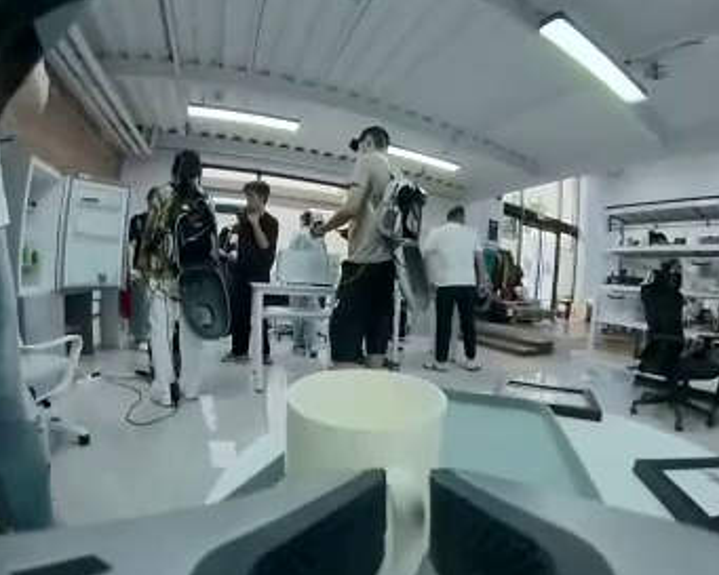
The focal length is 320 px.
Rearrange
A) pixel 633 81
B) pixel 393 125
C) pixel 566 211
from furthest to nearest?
pixel 566 211 > pixel 393 125 > pixel 633 81

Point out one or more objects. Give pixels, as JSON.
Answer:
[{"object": "cup", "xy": [365, 418]}, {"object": "tray", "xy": [526, 432]}]

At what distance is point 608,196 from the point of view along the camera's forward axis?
548.7cm

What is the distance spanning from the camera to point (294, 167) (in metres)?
4.898

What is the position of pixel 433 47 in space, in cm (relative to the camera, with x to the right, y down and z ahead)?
(58.8, -209.1, 237.5)

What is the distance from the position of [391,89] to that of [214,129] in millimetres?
2560

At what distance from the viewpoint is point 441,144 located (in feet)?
13.239

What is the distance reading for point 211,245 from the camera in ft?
6.223

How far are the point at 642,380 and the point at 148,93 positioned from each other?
641.6 cm

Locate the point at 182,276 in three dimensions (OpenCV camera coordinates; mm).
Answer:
(-1076, -74, 1837)

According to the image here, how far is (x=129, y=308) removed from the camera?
10.866 feet

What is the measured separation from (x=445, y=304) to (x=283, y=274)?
167.8 centimetres

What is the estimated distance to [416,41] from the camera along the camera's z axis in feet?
7.644

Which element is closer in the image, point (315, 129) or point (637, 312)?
point (637, 312)

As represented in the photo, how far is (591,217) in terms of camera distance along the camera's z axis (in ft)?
18.486

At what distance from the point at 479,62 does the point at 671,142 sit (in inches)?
102.55

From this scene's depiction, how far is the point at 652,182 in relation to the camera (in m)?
4.979

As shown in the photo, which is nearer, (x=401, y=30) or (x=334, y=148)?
(x=401, y=30)
